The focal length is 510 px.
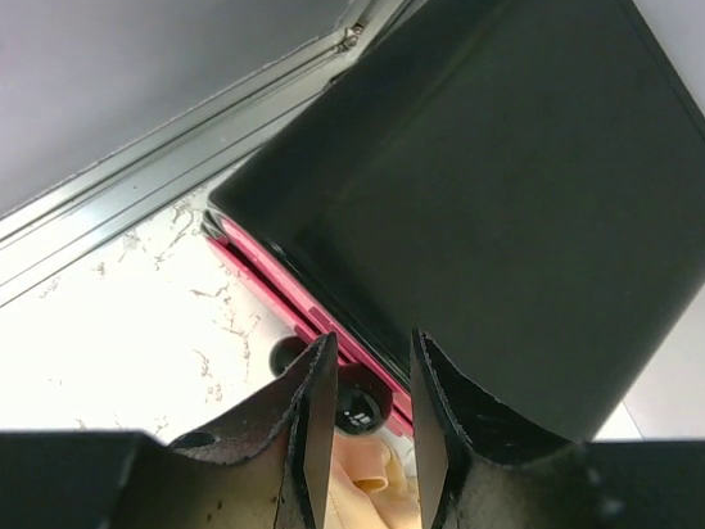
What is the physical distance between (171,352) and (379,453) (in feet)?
0.520

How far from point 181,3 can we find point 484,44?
13.3 centimetres

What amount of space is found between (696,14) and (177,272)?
312mm

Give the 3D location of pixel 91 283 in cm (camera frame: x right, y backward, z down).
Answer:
(-16.1, -31.7, 1.2)

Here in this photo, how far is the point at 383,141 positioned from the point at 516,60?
6.7 centimetres

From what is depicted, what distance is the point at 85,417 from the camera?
1.028 ft

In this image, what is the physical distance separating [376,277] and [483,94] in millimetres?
84

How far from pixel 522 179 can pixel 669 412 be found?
1.062 feet

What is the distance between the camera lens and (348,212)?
0.586 feet

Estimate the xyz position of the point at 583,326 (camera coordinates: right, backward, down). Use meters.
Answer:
(0.098, -0.208, 0.026)

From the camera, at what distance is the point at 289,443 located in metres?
0.075

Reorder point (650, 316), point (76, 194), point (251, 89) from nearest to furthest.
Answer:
point (650, 316) < point (76, 194) < point (251, 89)

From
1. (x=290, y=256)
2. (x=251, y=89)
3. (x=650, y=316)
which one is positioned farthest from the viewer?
(x=251, y=89)

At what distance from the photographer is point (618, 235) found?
0.214 meters

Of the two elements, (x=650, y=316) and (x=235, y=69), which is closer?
(x=650, y=316)

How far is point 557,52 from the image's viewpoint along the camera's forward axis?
0.673ft

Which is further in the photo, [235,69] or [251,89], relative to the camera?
[251,89]

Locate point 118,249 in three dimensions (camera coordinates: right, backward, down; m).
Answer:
(-0.146, -0.322, -0.009)

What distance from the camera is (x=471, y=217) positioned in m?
0.192

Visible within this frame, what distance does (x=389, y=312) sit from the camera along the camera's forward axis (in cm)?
18.1

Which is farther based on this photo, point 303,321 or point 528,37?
point 303,321

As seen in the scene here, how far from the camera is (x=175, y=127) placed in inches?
14.72

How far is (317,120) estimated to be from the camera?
0.193 m
